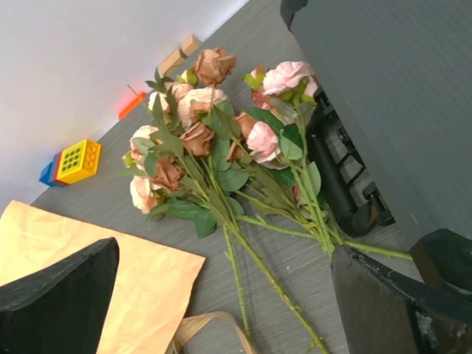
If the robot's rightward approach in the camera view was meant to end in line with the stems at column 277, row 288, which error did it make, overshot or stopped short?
Stopped short.
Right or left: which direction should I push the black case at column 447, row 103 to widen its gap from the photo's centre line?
Right.
